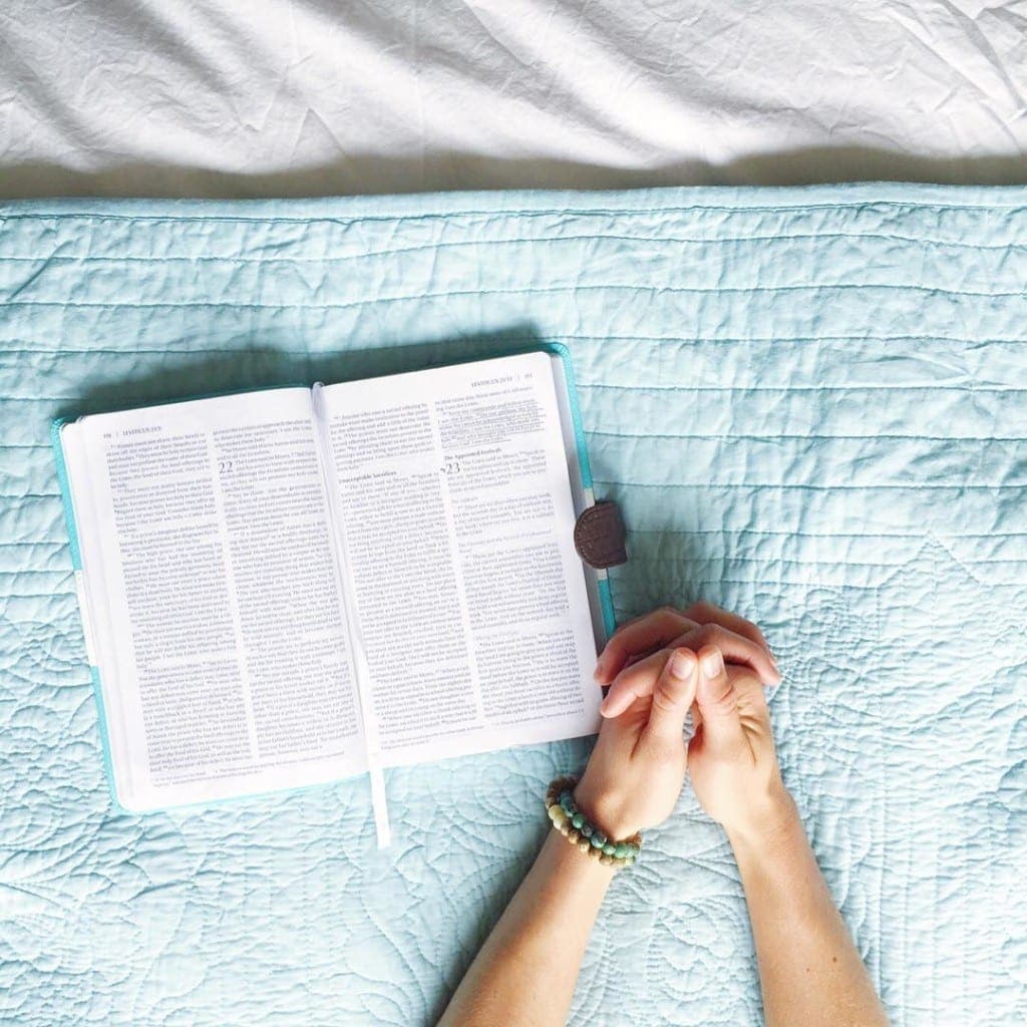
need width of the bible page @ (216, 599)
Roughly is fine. Around 0.14 m
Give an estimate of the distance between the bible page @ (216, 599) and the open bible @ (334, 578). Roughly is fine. Around 0.07 m
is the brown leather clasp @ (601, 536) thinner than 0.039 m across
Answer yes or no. Yes
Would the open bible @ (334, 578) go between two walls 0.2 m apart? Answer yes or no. No
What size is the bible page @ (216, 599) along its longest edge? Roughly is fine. Around 0.22 m
